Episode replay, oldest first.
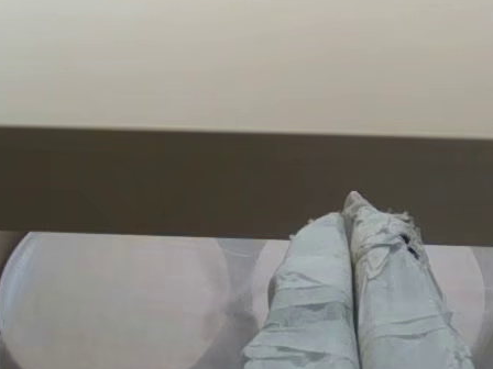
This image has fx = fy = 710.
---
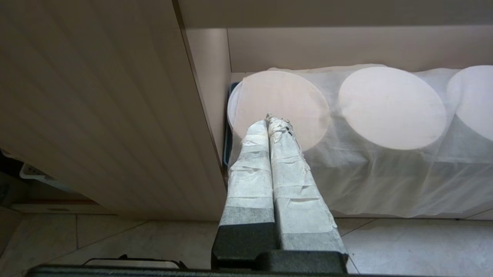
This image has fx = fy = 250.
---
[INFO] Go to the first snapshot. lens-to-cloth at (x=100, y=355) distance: 27.7 inches
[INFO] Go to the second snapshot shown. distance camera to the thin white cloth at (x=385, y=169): 21.6 inches
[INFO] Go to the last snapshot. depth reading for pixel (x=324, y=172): 21.7 inches
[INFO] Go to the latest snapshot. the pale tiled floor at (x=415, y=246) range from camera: 33.5 inches
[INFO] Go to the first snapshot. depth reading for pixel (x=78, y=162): 13.4 inches
